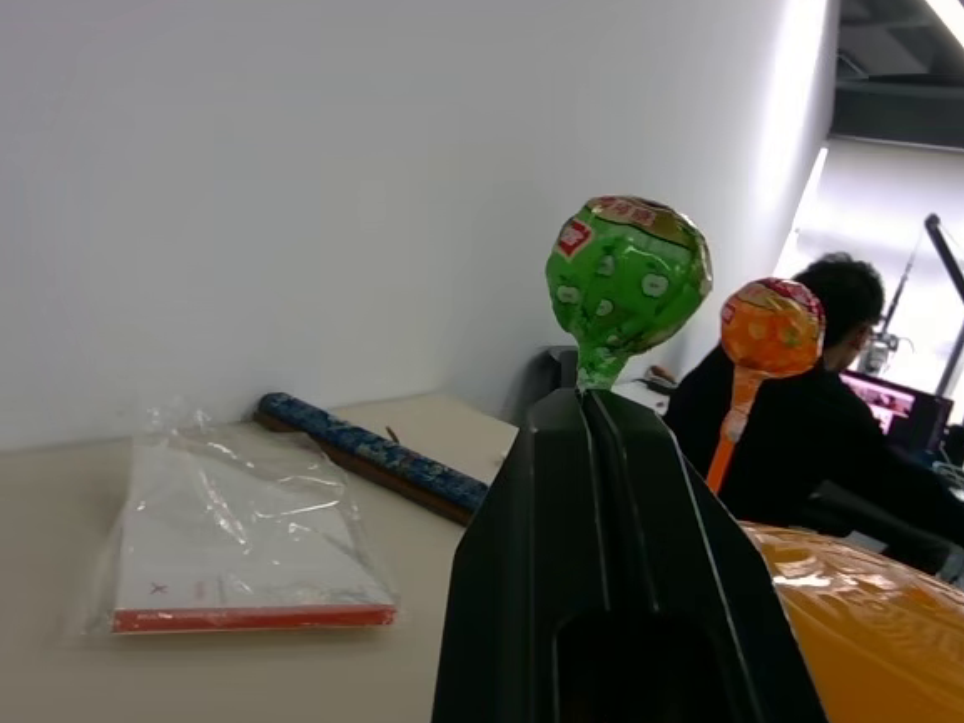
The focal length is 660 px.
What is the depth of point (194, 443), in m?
0.58
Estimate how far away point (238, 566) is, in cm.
42.4
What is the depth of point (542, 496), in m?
0.07
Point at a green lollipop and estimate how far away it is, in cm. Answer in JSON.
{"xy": [629, 259], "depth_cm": 11.7}
